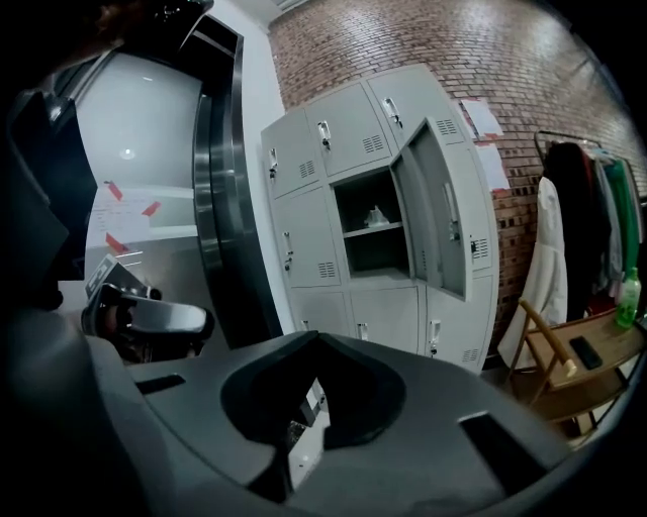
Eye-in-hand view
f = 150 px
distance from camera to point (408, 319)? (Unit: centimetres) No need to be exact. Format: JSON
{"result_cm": 52}
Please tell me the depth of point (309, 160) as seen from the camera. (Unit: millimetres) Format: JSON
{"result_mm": 605}
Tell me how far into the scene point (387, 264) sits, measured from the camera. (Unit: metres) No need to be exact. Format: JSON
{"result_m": 0.88}
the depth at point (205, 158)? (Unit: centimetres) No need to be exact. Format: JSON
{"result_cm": 63}
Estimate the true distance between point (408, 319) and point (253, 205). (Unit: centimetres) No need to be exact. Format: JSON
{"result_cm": 84}
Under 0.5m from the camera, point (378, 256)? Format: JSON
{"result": false}
